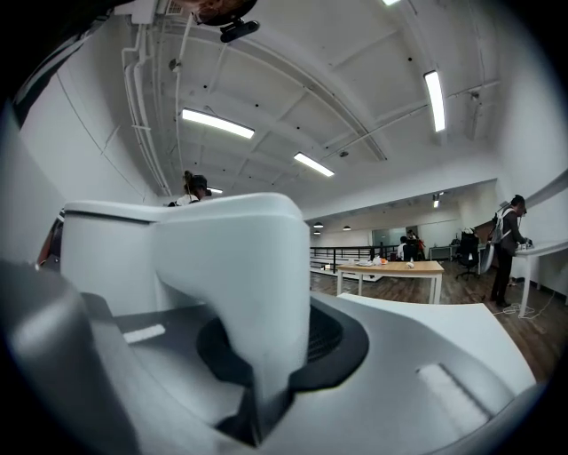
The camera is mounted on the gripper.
<question>Where along the depth axis is the spot at pixel (288, 147), counting from the camera?
1. 314 cm
2. 615 cm</question>
<answer>1.</answer>
<question>Has the spot at pixel (365, 176) got more than 170 cm of space between it and the camera?
1. Yes
2. No</question>
<answer>1.</answer>
<question>How far does the camera sit from the spot at pixel (261, 164)?
1. 236 cm
2. 400 cm</question>
<answer>2.</answer>
<question>how far away is the spot at pixel (323, 105) from the spot at pixel (261, 164)
1. 131 cm
2. 517 cm
3. 260 cm</question>
<answer>3.</answer>
<question>Between the spot at pixel (377, 268) and the spot at pixel (323, 108), which is at greater depth?
1. the spot at pixel (323, 108)
2. the spot at pixel (377, 268)</question>
<answer>1.</answer>
<question>Q: distance between the spot at pixel (323, 108) and the spot at pixel (365, 176)?
1. 88 cm
2. 224 cm
3. 140 cm
4. 55 cm</question>
<answer>2.</answer>
